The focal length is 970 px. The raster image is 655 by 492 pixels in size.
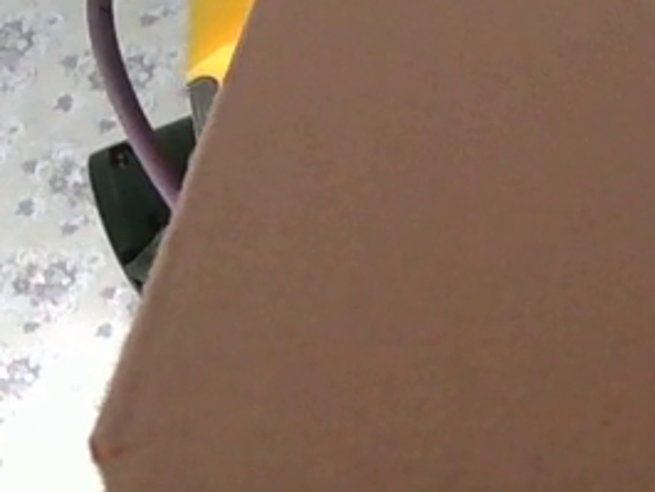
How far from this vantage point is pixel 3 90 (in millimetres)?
745

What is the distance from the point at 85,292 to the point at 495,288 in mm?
762

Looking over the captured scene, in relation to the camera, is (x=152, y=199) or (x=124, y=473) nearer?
(x=124, y=473)

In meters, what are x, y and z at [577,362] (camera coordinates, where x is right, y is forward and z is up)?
(0.016, 0.060, -0.007)

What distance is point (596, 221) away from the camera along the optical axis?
0.233 feet

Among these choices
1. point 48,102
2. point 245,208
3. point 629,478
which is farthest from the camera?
point 48,102

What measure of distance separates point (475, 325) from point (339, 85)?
0.032 m

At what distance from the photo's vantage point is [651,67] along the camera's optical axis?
88 mm

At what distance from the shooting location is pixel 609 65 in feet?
0.292

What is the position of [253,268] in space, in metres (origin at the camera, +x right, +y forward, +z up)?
(-0.005, 0.069, -0.001)

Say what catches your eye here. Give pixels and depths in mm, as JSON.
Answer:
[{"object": "paper box", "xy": [480, 315], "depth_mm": 64}]

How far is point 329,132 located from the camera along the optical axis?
0.082 meters

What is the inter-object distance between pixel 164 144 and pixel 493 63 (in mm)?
231

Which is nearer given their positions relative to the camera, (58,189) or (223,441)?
(223,441)

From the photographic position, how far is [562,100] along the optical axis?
0.277 feet

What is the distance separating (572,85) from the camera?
86 mm

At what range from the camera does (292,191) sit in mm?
75

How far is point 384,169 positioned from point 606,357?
2.5cm
